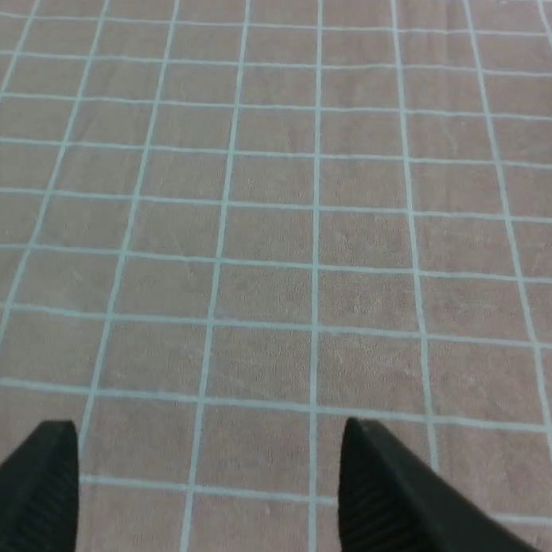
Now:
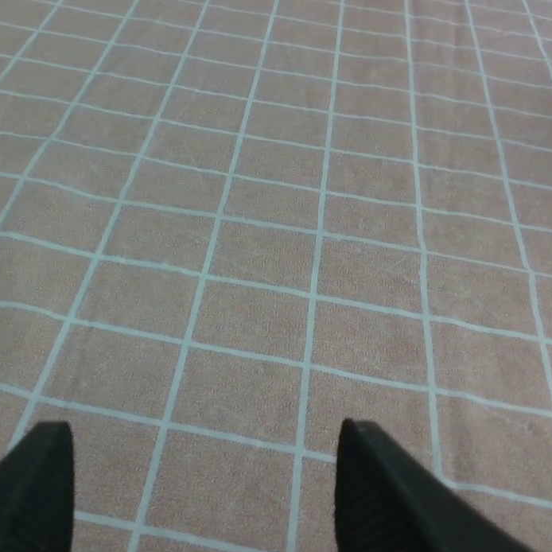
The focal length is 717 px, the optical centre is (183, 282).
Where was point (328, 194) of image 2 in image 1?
[320, 271]
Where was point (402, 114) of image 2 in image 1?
[393, 144]
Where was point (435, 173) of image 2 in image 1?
[432, 223]
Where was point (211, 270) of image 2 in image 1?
[209, 394]
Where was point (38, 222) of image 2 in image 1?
[30, 359]
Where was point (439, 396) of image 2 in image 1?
hidden
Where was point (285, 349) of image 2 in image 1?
[289, 484]
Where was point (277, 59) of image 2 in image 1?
[255, 88]
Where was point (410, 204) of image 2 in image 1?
[407, 269]
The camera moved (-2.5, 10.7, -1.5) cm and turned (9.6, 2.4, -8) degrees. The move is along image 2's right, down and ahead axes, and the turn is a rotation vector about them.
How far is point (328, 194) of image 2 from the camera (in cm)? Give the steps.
In image 1: (320, 271)
Lens distortion: small
With the camera's turn undone = (320, 271) rotated by (-9.6, -2.4, 8) degrees = (283, 409)
Parallax in y = 409 - 194 = 215 px
Pixels from centre = 409 - 282 = 127 px
Depth = (focal length · move down - pixels from centre · move ahead) / parallax = (717 · 10.7 - 127 · (-1.5)) / 215 = (7671.9 - (-190.5)) / 215 = 7862.4 / 215 = 36.6 cm
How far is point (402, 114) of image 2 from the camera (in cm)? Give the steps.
In image 1: (393, 144)
Lens distortion: small
With the camera's turn undone = (393, 144) rotated by (-9.6, -2.4, 8) degrees = (366, 294)
Parallax in y = 294 - 114 = 180 px
Pixels from centre = 294 - 282 = 12 px
Depth = (focal length · move down - pixels from centre · move ahead) / parallax = (717 · 10.7 - 12 · (-1.5)) / 180 = (7671.9 - (-18)) / 180 = 7689.9 / 180 = 42.7 cm
